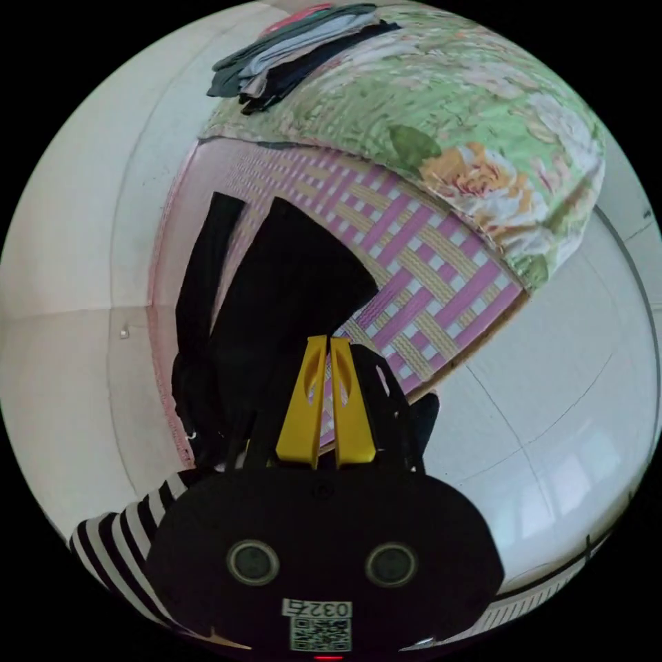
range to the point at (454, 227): 0.118 m.
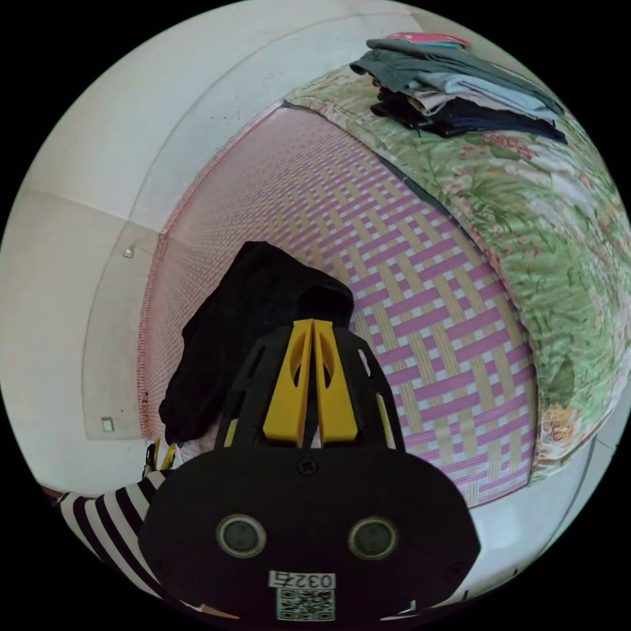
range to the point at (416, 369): 0.170 m.
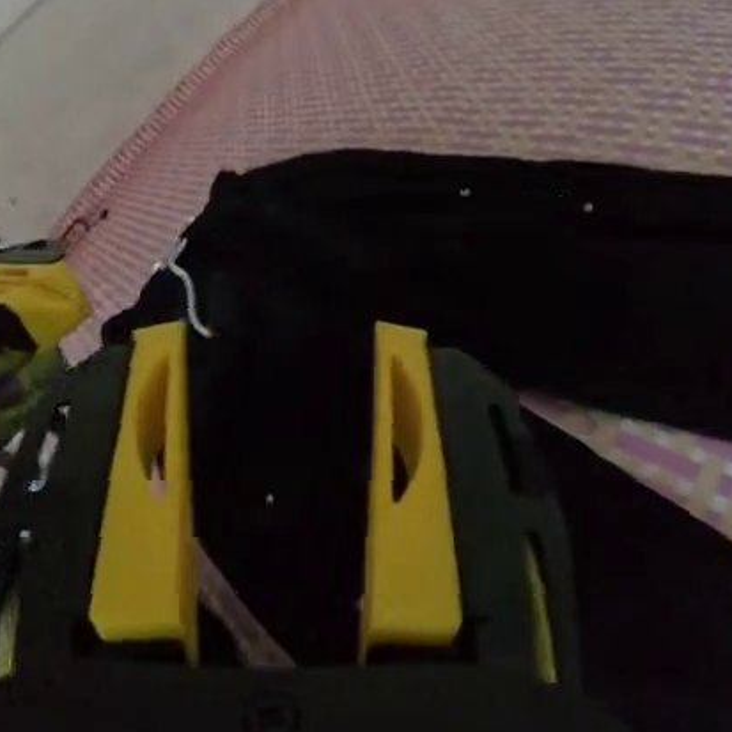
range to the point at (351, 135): 0.692 m.
